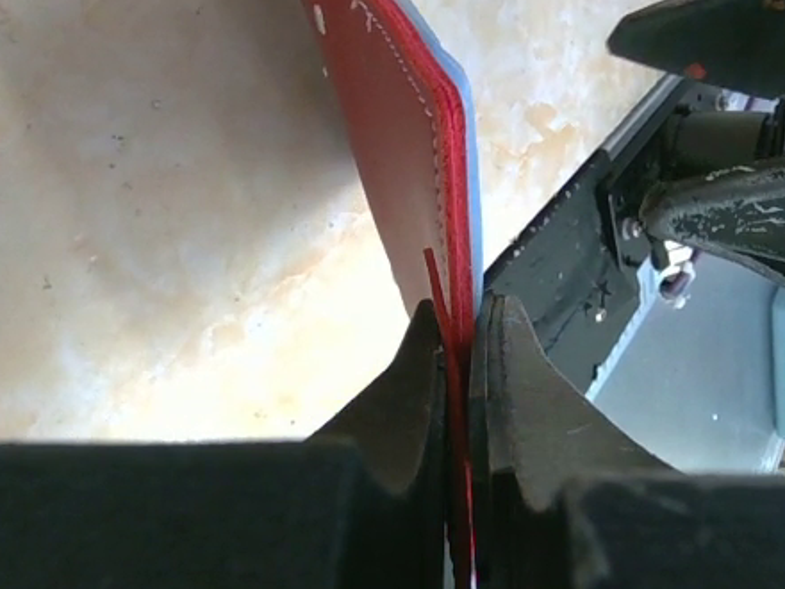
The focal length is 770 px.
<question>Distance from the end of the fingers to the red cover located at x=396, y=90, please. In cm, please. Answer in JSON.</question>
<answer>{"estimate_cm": 4.8}</answer>
